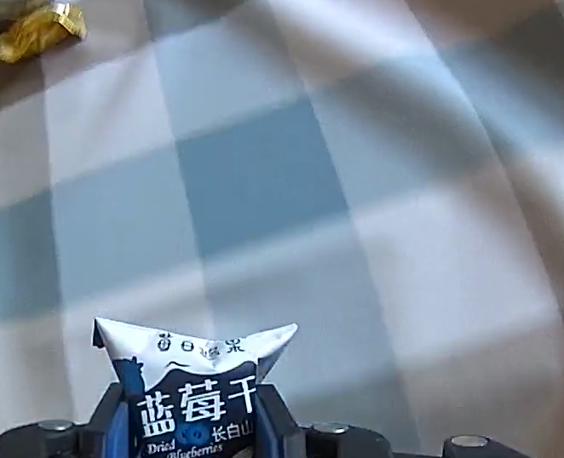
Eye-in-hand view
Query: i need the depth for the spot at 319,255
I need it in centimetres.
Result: Around 24.3 centimetres
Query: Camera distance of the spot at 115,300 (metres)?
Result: Around 0.253 metres
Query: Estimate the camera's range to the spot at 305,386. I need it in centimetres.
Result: Around 22.3 centimetres
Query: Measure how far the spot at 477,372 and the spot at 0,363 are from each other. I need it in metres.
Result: Around 0.192 metres
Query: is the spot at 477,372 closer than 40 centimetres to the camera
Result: Yes
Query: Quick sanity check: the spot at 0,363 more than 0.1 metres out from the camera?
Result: Yes
